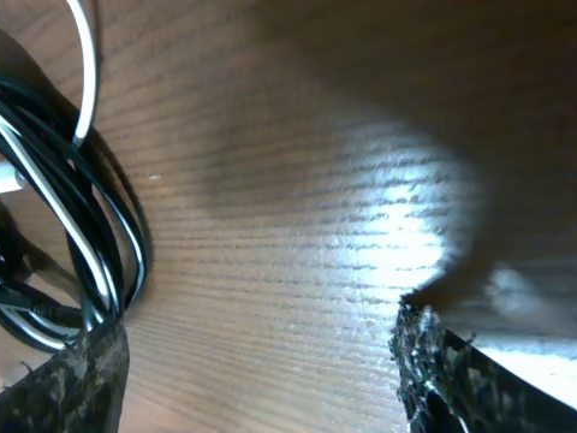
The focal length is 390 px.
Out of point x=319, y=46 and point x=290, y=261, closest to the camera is point x=319, y=46.
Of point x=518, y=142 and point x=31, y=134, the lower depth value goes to point x=518, y=142.
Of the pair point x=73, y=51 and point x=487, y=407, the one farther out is point x=73, y=51.
